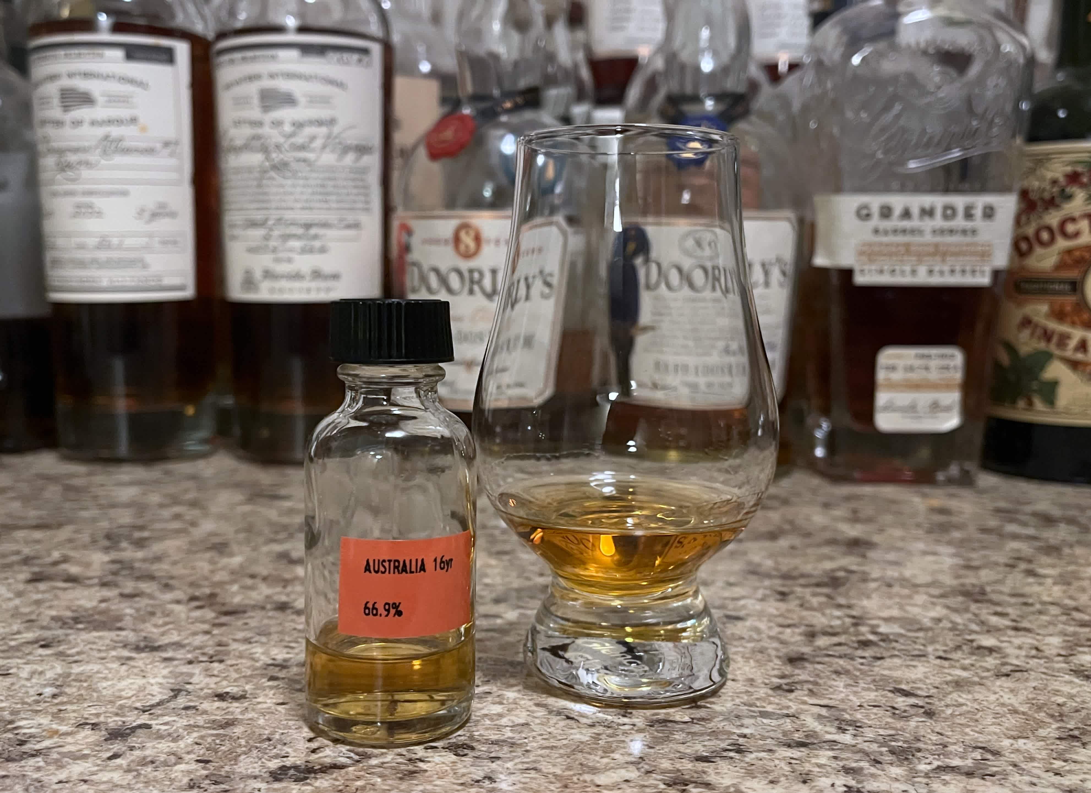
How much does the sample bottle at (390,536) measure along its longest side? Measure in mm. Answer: Around 84 mm.
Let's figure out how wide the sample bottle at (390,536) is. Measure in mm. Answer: Around 31 mm.
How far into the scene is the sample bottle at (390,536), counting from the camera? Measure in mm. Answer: Around 282 mm.
